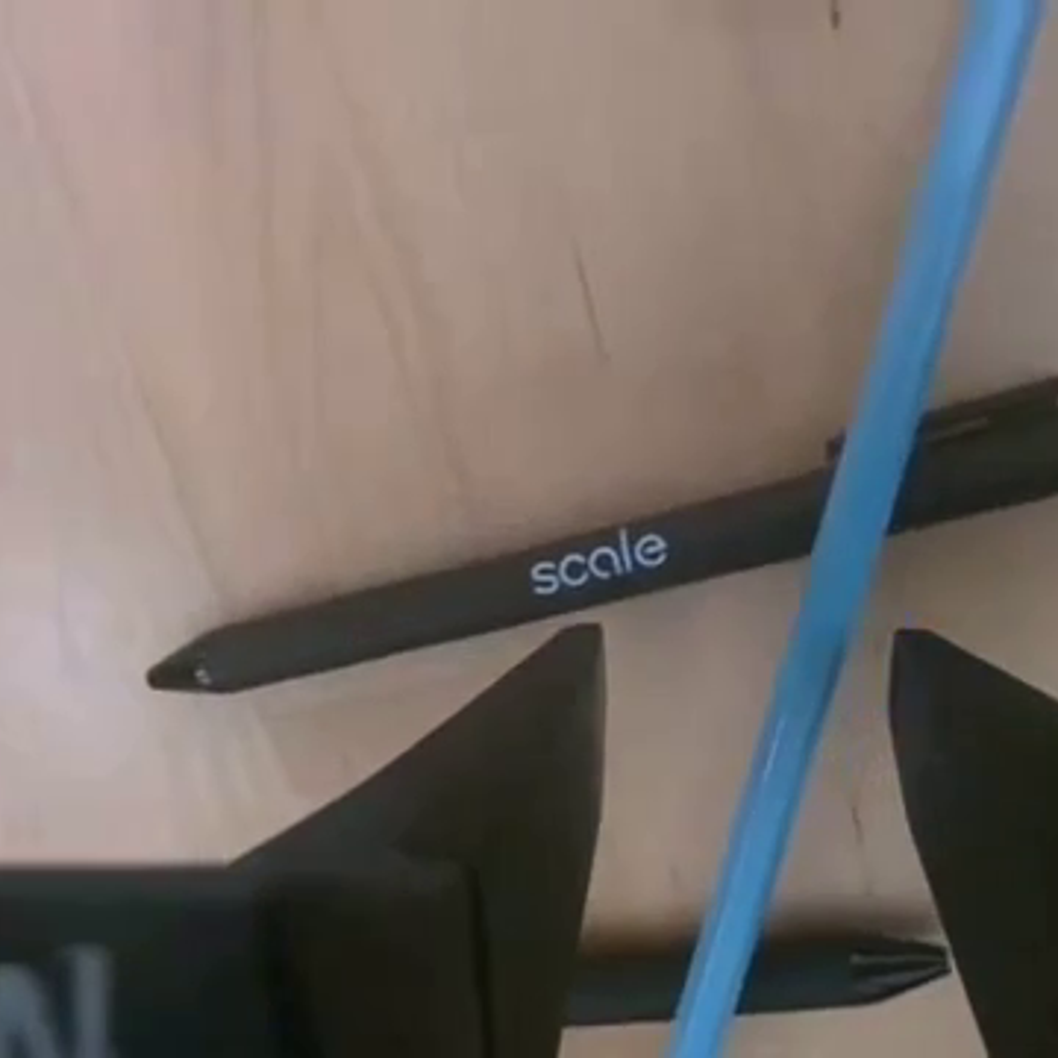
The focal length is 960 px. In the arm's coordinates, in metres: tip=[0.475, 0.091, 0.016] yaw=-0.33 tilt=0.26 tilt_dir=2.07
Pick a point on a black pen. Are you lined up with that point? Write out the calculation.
Black pen: pixel (609, 559)
Going straight down, the gripper lands at: (772, 630)
Error right in the picture ~ -0.021 m
Error up in the picture ~ 0.011 m
Picture right, in the arm's axes = (cos(yaw), sin(yaw)) = (cos(-0.33), sin(-0.33)) = (0.946, -0.324)
Picture up, in the arm's axes = (-sin(yaw), cos(yaw)) = (0.324, 0.946)
Move = error right * picture right + error up * picture up = -0.021 * (0.946, -0.324) + 0.011 * (0.324, 0.946) = (-0.016, 0.017) m
Target = tip + move = (0.475, 0.091) + (-0.016, 0.017) = (0.459, 0.108) m
Length of the move = sqrt((-0.016)**2 + 0.017**2) = 0.023 m
Lined up (within 0.02 m)? 0.023 >= 0.02, so no
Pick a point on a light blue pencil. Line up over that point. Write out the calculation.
Light blue pencil: pixel (897, 351)
Going straight down, the gripper lands at: (772, 630)
Error right in the picture ~ 0.015 m
Error up in the picture ~ 0.038 m
Picture right, in the arm's axes = (cos(yaw), sin(yaw)) = (cos(-0.33), sin(-0.33)) = (0.946, -0.324)
Picture up, in the arm's axes = (-sin(yaw), cos(yaw)) = (0.324, 0.946)
Move = error right * picture right + error up * picture up = 0.015 * (0.946, -0.324) + 0.038 * (0.324, 0.946) = (0.027, 0.031) m
Target = tip + move = (0.475, 0.091) + (0.027, 0.031) = (0.502, 0.122) m
Length of the move = sqrt(0.027**2 + 0.031**2) = 0.041 m
Lined up to begin with (within 0.02 m)? 0.041 >= 0.02, so no
